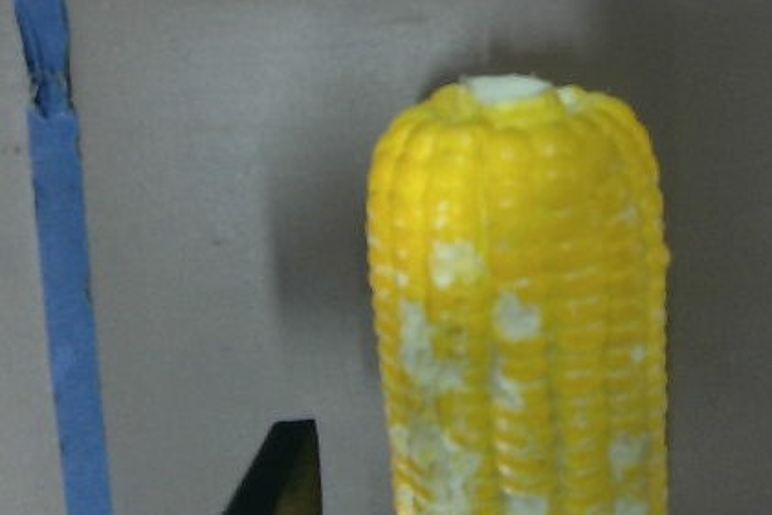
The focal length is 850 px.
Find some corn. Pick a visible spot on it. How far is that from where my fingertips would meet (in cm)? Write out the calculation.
Where the fingertips would meet: pixel (569, 438), depth ≈ 16.0 cm
Corn: pixel (518, 250), depth ≈ 12.5 cm
Ahead = object depth - fingertip depth = 12.5 - 16.0 = -3.5 cm
Right of the fingertips ≈ -1.0 cm
Down from the fingertips ≈ -4.0 cm
Straight-line distance = √(ahead² + right² + down²) = √((-3.5)² + (-1.0)² + (-4.0)²) = 5.4 cm
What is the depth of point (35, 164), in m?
0.17
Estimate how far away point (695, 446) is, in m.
0.18
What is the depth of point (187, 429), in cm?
18.2
